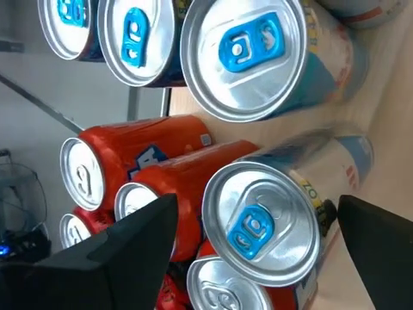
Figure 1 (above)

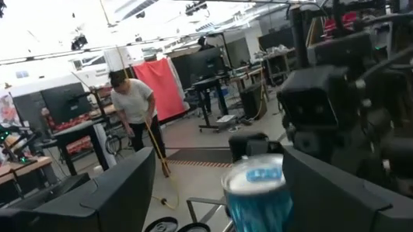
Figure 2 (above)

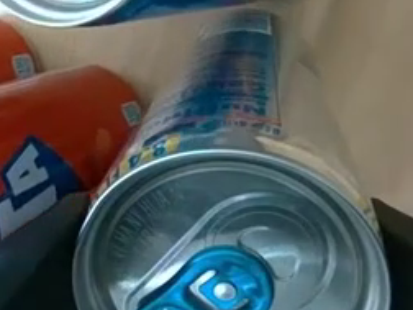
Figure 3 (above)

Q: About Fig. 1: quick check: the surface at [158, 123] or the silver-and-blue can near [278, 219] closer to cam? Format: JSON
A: {"value": "silver-and-blue can near [278, 219]"}
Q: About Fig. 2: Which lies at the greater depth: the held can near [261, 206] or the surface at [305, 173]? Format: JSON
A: {"value": "held can near [261, 206]"}
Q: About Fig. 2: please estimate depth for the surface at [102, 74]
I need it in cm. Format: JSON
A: {"value_cm": 496.6}
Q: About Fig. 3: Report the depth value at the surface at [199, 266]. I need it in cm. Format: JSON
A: {"value_cm": 8.5}
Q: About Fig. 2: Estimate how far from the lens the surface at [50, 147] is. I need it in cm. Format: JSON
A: {"value_cm": 304.1}
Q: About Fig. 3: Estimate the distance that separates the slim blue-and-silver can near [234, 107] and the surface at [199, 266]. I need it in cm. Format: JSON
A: {"value_cm": 2.8}
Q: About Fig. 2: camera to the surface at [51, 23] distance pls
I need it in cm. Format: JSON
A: {"value_cm": 428.1}
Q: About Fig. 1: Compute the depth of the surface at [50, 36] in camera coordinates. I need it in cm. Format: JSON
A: {"value_cm": 17.0}
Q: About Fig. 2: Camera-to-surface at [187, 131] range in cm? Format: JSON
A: {"value_cm": 517.0}
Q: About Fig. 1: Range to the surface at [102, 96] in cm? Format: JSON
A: {"value_cm": 189.7}
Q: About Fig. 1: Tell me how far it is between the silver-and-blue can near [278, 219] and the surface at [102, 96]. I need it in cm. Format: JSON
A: {"value_cm": 197.1}
